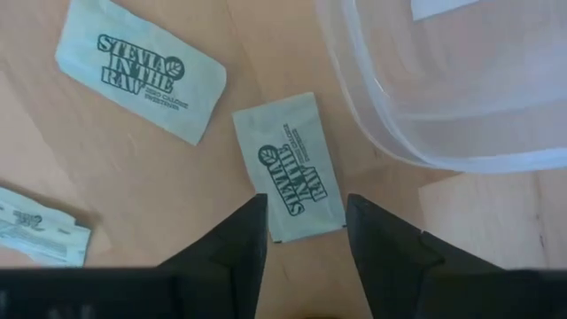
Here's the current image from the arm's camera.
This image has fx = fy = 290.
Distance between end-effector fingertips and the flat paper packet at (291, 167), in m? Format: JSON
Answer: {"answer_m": 0.019}
